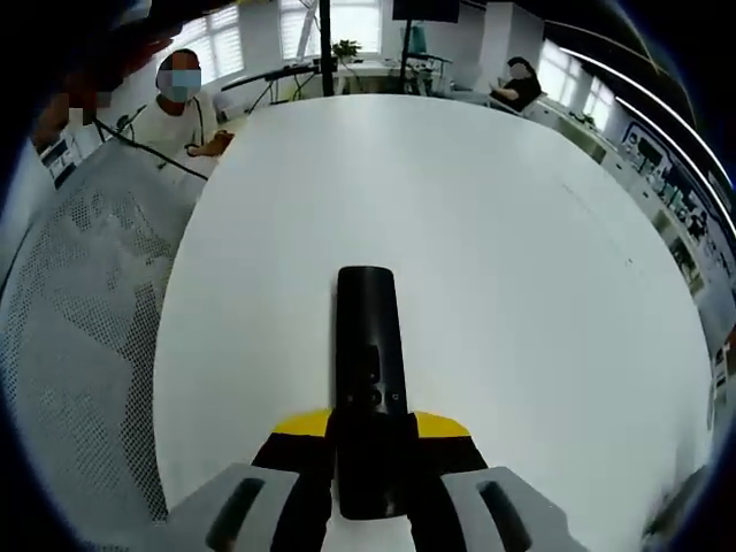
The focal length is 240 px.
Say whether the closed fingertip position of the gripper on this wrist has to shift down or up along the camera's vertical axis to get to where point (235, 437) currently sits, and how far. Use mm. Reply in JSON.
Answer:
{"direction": "down", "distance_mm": 40}

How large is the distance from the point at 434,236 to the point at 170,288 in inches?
10.15

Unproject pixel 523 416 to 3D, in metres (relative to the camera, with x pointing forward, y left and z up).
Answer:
(0.131, -0.110, -0.089)

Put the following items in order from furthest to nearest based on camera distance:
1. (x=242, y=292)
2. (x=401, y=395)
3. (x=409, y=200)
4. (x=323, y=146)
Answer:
1. (x=323, y=146)
2. (x=409, y=200)
3. (x=242, y=292)
4. (x=401, y=395)

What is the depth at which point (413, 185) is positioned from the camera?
255 millimetres

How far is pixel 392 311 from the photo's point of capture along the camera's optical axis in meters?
0.14

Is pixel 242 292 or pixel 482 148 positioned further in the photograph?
pixel 482 148

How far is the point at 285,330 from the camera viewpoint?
16.3 cm

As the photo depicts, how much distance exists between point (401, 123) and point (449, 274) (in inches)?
13.83

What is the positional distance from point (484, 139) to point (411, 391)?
0.47 meters

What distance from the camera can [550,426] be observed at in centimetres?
12.4

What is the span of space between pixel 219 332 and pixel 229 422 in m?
0.07

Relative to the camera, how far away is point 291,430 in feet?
0.28

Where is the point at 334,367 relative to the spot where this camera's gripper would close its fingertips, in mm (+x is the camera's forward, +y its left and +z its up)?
(24, 34, 7)

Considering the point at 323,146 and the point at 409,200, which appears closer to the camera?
the point at 409,200

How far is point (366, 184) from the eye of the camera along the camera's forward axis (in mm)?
253

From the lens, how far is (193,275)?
185 mm

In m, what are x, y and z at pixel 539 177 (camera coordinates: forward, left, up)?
(0.307, -0.294, 0.198)

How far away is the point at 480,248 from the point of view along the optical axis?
0.680 ft

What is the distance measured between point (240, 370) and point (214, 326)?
45 millimetres

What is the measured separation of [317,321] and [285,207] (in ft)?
0.44

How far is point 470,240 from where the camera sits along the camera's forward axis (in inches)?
8.34

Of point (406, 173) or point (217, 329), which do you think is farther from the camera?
point (406, 173)

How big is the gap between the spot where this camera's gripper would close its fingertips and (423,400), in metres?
0.03

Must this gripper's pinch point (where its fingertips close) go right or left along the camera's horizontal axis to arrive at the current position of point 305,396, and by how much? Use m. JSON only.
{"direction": "left", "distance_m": 0.052}

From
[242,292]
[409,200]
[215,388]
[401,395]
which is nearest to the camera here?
[401,395]

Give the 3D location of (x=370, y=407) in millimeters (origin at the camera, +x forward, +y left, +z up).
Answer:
(106, -1, -55)
